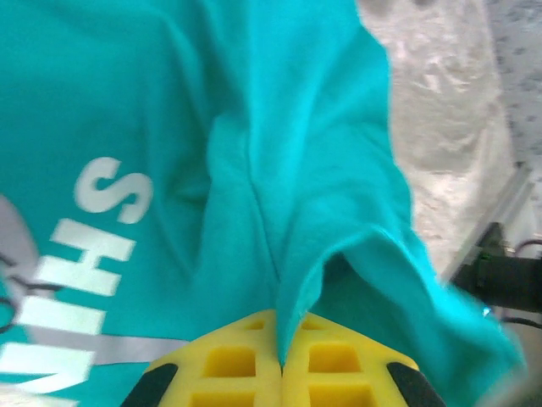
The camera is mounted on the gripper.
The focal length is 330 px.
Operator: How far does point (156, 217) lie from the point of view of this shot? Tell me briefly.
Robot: Its depth is about 16.8 centimeters.
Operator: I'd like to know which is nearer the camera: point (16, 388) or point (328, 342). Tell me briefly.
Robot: It's point (328, 342).
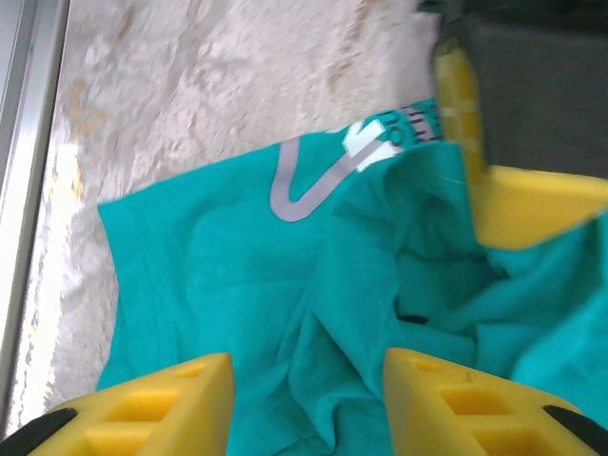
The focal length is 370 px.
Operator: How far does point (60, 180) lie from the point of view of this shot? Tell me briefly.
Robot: Its depth is about 19.3 centimeters.
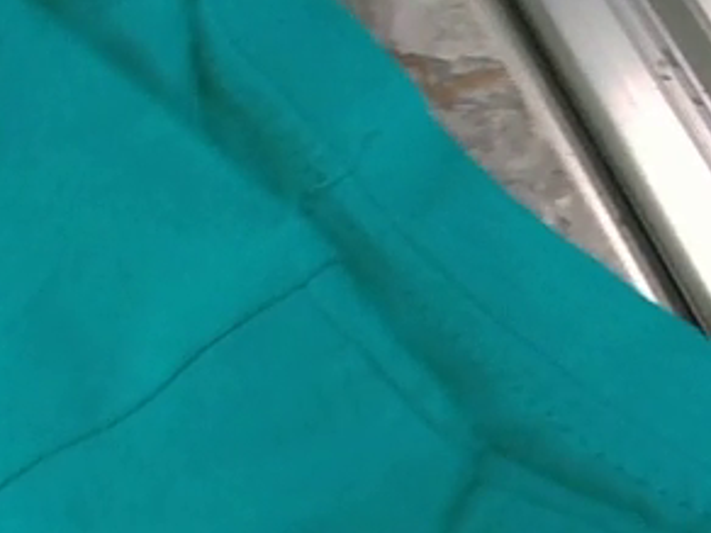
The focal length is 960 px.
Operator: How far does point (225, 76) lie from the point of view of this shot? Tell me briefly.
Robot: Its depth is about 14.5 centimeters.
